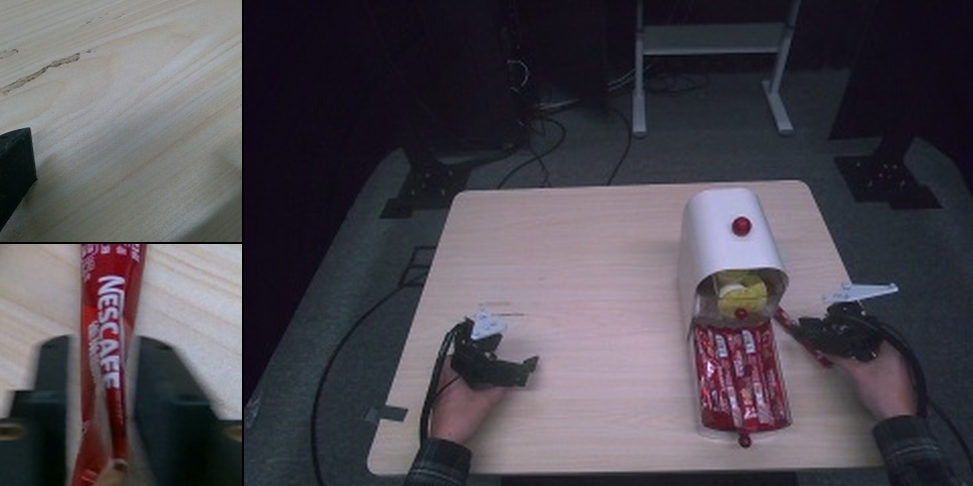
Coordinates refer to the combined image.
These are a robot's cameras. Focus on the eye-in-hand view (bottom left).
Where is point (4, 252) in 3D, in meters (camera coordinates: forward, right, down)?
(0.143, -0.044, -0.042)

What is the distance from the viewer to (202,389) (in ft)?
0.255

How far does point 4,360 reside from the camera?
0.417ft

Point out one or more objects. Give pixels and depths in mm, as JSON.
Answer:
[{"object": "red Nescafe coffee stick", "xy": [116, 272], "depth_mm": 112}]

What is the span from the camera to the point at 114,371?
0.092 meters

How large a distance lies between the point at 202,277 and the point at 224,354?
0.097 ft

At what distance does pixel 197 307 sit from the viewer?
0.456 feet

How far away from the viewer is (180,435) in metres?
0.074

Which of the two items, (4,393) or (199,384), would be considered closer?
(199,384)

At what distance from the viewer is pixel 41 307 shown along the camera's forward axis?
5.32 inches

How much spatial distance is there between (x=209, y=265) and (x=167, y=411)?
87 mm

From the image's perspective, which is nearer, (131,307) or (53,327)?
(131,307)

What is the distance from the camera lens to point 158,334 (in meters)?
0.134

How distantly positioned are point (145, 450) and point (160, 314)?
6.0 centimetres

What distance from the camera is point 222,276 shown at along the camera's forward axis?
14.4cm

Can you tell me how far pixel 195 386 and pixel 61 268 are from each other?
0.268 feet

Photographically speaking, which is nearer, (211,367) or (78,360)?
(78,360)

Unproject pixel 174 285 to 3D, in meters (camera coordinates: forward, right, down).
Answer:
(0.142, 0.018, -0.028)
